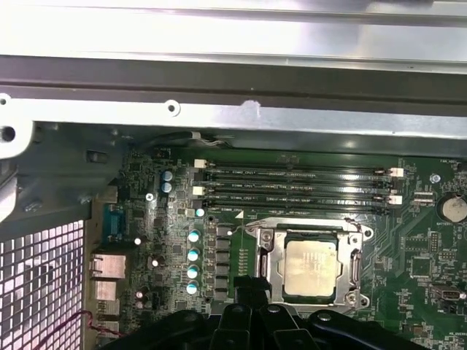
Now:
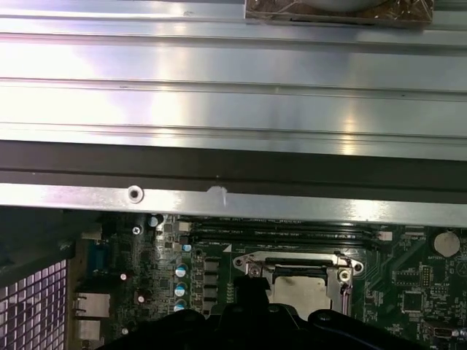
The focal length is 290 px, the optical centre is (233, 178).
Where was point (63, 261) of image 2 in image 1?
[80, 221]
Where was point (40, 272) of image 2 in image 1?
[60, 227]
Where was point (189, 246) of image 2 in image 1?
[202, 211]
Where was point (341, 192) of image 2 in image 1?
[369, 106]
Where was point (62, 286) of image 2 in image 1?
[79, 246]
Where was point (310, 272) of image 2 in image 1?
[321, 237]
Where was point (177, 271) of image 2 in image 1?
[190, 236]
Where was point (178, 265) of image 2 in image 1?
[191, 230]
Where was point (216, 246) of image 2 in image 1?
[228, 212]
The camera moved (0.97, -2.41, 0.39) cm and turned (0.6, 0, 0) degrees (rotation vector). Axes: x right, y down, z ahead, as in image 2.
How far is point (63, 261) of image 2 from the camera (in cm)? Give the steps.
Same point in image 1: (80, 221)
Lens distortion: small
Corrected for the turn = (80, 221) rotated by (-0.6, 0, 0) degrees = (80, 224)
Parallax in y = 224 − 261 = -37 px
Pixels from centre = 224 − 178 = 46 px
Depth = (focal length × move down − pixels from centre × move ahead) / parallax = (290 × (-2.41) − 46 × 0.39) / (-37) = (-698.9 − 17.94) / (-37) = -716.84 / (-37) = 19.4 cm
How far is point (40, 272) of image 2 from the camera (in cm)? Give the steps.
Same point in image 1: (60, 227)
Lens distortion: small
Corrected for the turn = (60, 227) rotated by (-0.6, 0, 0) degrees = (60, 230)
Parallax in y = 230 − 272 = -42 px
Pixels from centre = 230 − 178 = 52 px
Depth = (focal length × move down − pixels from centre × move ahead) / parallax = (290 × (-2.41) − 52 × 0.39) / (-42) = (-698.9 − 20.28) / (-42) = -719.18 / (-42) = 17.1 cm
